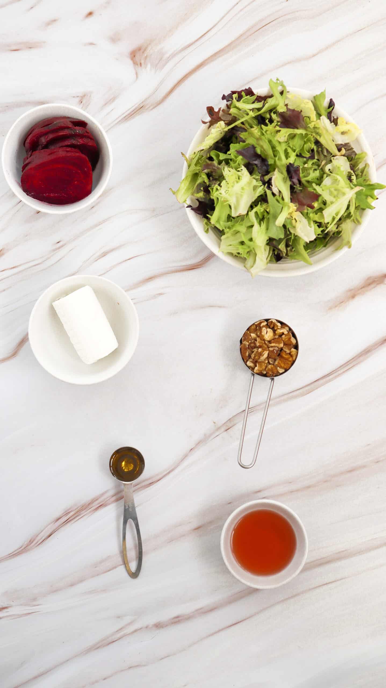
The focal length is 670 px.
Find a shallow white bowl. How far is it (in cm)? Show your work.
Pixel: (284, 263)
Edge pixels: (210, 248), (374, 163)
Apparent size = sqrt((374 - 210)^2 + (248 - 163)^2) = 185 px
True size ≈ 18.9 cm
Depth = focal length * true size / apparent size = 670 * 18.9 / 185 = 68.4 cm
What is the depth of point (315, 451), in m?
0.777
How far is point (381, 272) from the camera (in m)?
0.766
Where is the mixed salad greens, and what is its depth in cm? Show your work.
Pixel: (278, 176)
Edge pixels: (185, 160), (375, 194)
Apparent size = sqrt((375 - 185)^2 + (194 - 160)^2) = 193 px
True size ≈ 18.6 cm
Depth = focal length * true size / apparent size = 670 * 18.6 / 193 = 64.6 cm
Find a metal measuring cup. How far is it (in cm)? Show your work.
Pixel: (267, 397)
Edge pixels: (243, 468), (277, 321)
Apparent size = sqrt((277 - 243)^2 + (468 - 321)^2) = 151 px
True size ≈ 17.1 cm
Depth = focal length * true size / apparent size = 670 * 17.1 / 151 = 75.9 cm
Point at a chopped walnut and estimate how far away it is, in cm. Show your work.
Pixel: (268, 347)
Edge pixels: (251, 325), (285, 371)
Apparent size = sqrt((285 - 251)^2 + (371 - 325)^2) = 57 px
True size ≈ 6.3 cm
Depth = focal length * true size / apparent size = 670 * 6.3 / 57 = 74.1 cm
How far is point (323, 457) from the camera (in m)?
0.776
